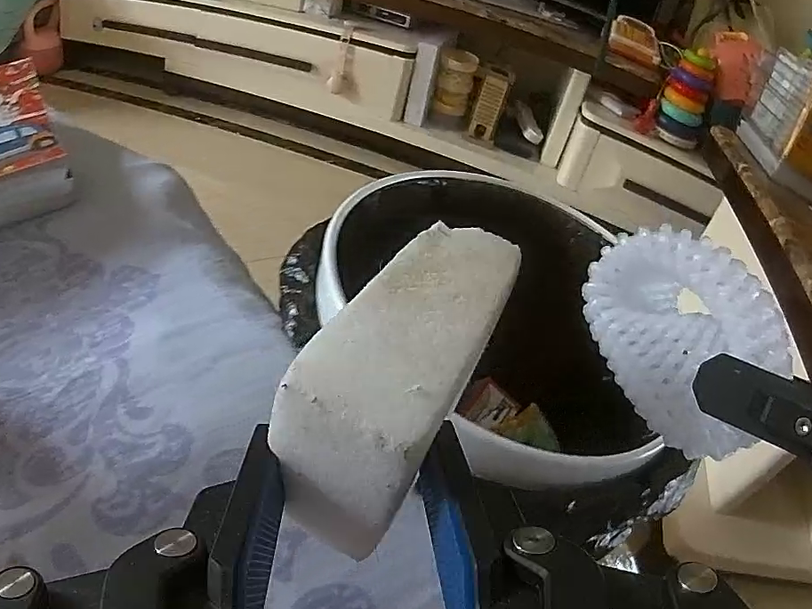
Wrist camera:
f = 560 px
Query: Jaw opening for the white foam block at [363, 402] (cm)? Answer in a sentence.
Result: The real-world width of the white foam block at [363, 402] is close to 2.9 centimeters.
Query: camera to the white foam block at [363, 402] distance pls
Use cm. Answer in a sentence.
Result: From the lens, the white foam block at [363, 402] is about 9.5 centimeters away.
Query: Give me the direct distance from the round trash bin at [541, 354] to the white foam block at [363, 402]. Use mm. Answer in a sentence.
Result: Taking depth into account, the round trash bin at [541, 354] and the white foam block at [363, 402] are 252 millimeters apart.
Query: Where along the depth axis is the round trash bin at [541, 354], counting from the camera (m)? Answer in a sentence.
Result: In camera coordinates, the round trash bin at [541, 354] has a depth of 0.321 meters.
